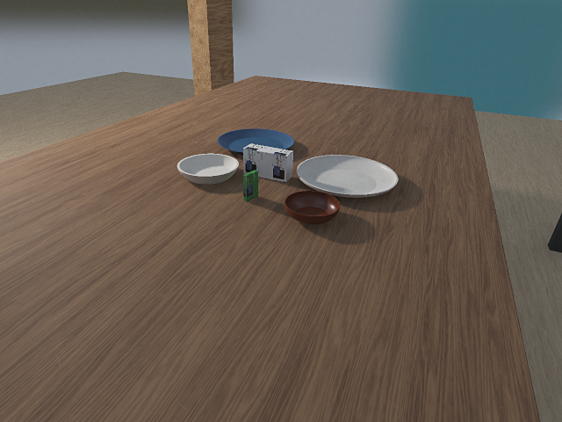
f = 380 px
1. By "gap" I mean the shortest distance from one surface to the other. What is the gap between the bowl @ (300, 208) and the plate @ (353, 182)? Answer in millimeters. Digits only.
21
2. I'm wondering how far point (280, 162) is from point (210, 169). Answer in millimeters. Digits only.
162
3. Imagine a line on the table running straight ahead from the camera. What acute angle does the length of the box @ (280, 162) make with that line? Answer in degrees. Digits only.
67
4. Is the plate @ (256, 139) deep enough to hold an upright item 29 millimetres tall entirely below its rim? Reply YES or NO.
NO
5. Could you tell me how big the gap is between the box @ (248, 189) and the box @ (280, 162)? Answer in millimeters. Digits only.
80
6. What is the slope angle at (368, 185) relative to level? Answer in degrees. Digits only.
0
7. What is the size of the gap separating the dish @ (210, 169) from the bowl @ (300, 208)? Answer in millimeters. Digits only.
156
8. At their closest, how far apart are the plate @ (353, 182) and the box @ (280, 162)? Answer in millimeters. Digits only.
9
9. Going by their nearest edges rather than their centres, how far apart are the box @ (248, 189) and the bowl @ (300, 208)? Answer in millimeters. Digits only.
74
